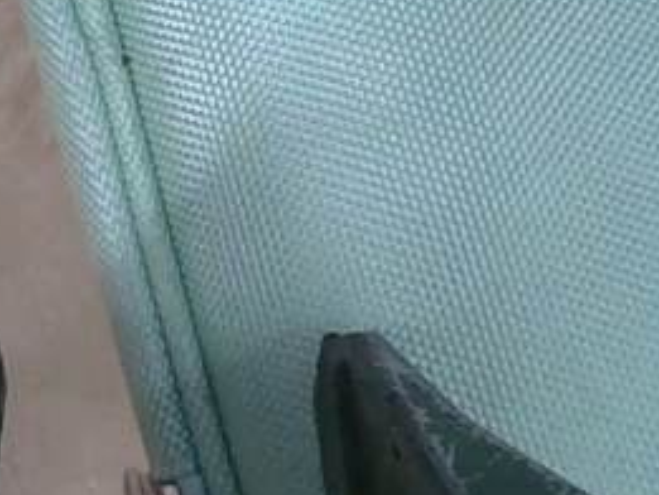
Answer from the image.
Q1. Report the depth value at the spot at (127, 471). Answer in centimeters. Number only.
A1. 24.4

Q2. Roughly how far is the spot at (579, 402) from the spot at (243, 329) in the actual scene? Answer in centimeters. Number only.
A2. 4.9

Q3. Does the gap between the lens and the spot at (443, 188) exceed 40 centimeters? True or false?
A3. False.

